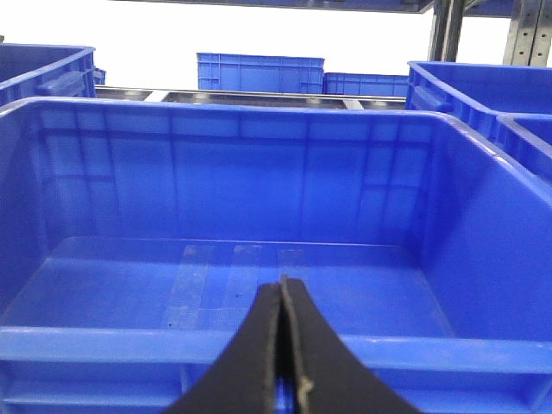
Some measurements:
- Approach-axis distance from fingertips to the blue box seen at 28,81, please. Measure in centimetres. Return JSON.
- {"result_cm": 36.3}
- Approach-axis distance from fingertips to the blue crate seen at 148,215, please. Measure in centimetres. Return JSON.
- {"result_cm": 30.8}
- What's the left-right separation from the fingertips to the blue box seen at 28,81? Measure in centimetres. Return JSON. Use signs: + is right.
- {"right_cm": -25.7}
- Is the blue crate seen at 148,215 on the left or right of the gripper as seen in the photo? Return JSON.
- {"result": "left"}
